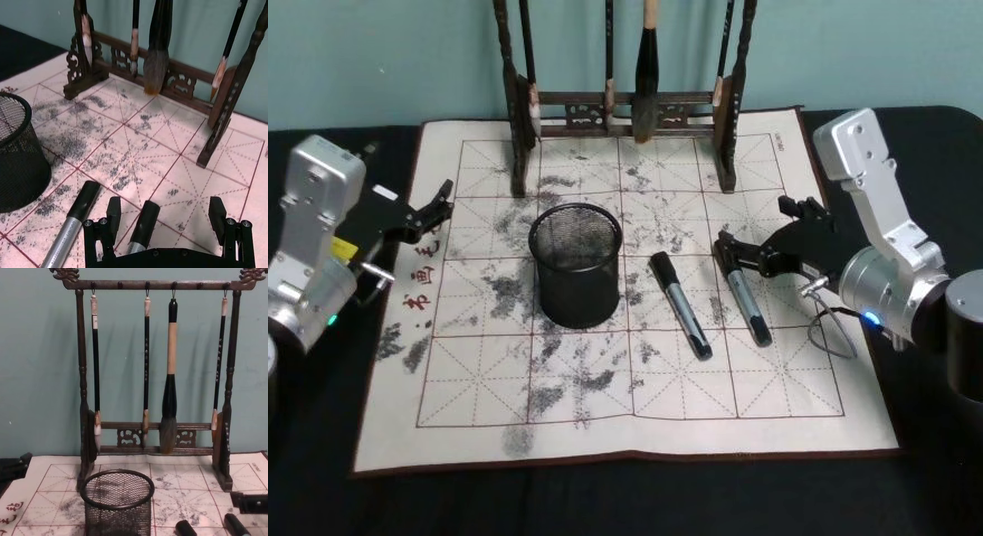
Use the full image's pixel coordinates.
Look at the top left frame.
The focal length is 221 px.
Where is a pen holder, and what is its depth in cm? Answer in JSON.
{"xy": [6, 149], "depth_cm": 18.8}
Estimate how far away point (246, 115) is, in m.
0.383
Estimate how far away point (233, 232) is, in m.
0.130
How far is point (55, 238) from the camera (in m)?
0.219
